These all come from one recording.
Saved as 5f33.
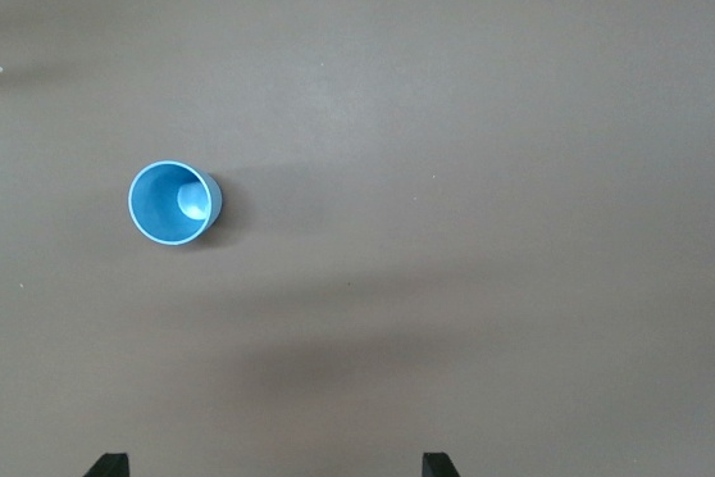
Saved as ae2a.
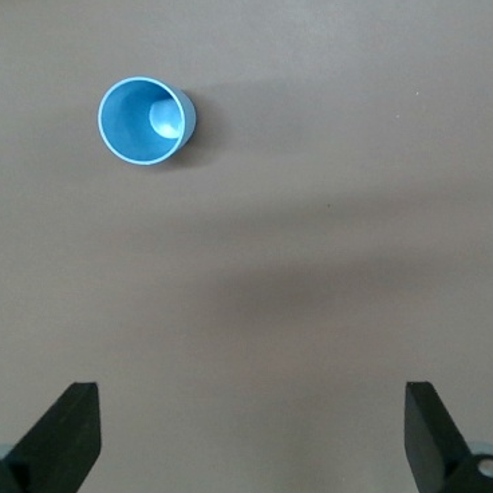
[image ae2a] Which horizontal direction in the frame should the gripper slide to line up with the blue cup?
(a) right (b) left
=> (b) left
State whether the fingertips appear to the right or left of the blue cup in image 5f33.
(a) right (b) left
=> (a) right
